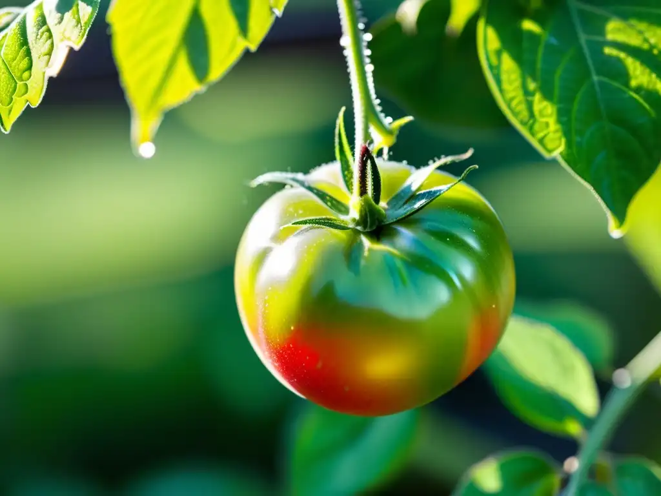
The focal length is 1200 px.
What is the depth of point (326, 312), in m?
0.274
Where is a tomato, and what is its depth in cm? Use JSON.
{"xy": [374, 295], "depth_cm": 27.5}
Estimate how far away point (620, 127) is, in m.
0.280
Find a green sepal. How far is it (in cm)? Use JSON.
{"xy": [301, 184], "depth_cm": 29.1}
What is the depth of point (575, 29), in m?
0.294
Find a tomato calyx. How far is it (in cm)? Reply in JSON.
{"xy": [367, 188], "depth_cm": 28.8}
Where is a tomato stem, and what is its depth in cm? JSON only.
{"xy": [363, 170], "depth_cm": 28.0}
